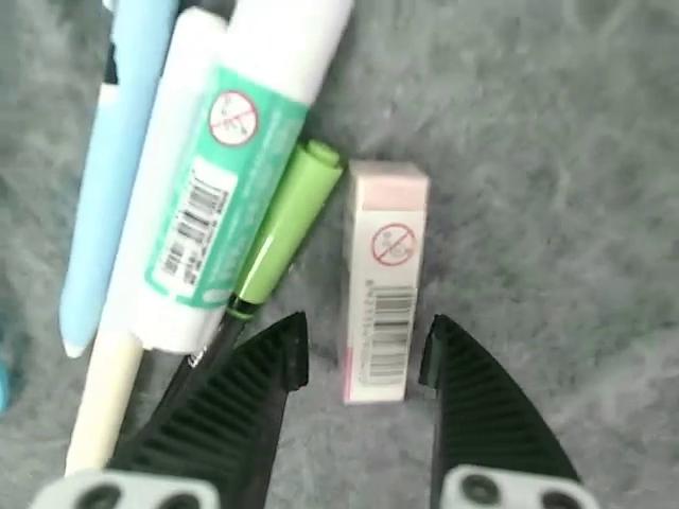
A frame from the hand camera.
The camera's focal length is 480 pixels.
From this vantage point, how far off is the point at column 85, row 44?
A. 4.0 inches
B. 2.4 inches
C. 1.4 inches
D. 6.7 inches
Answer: A.
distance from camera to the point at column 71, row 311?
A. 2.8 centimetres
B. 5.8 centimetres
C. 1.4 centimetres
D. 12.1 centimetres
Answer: D.
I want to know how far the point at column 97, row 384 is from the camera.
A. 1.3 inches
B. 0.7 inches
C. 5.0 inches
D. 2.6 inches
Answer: C.
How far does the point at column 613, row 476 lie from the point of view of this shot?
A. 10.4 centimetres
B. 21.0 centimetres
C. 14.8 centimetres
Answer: C.
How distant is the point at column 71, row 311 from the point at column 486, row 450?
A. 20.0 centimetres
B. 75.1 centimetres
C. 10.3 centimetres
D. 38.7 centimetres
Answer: C.
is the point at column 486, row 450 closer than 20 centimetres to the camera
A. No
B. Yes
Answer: B.
